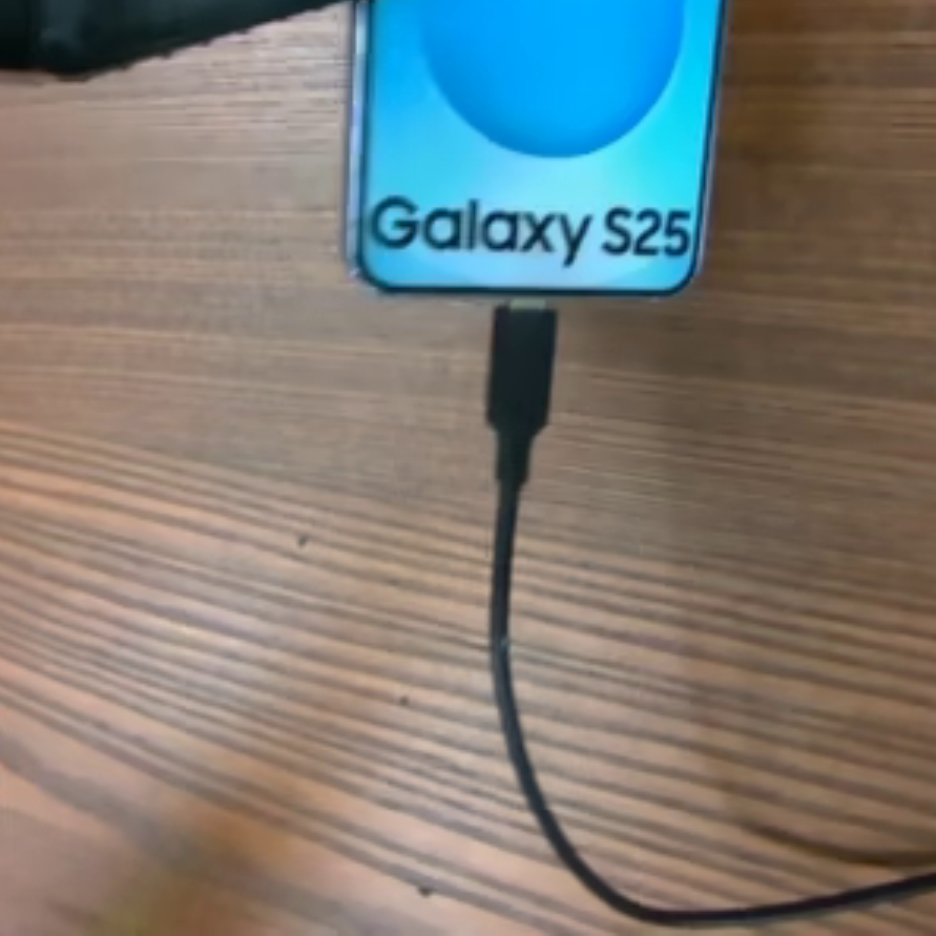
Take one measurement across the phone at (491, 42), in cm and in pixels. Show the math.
Physical size ≈ 6.0 cm
Edges: (354, 35), (719, 56)
Apparent size = sqrt((719 - 354)^2 + (56 - 35)^2) = 366 px
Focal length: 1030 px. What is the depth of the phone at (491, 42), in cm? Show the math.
Depth = focal length * physical size / apparent size = 1030 * 6.0 / 366 = 16.9 cm
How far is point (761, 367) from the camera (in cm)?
22.8
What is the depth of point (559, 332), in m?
0.246
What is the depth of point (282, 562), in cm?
29.6
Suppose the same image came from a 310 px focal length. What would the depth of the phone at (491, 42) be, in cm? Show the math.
Depth = focal length * physical size / apparent size = 310 * 6.0 / 366 = 5.1 cm
